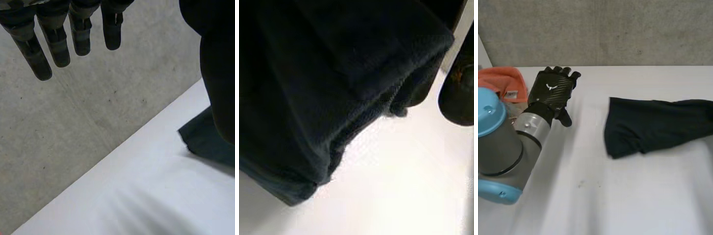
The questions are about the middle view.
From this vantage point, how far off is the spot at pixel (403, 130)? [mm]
Around 420 millimeters.
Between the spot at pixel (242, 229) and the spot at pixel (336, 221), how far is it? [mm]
Roughly 76 millimeters.
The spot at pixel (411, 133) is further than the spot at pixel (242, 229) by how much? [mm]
Looks like 216 millimeters.
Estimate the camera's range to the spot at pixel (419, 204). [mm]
Close to 371 millimeters.
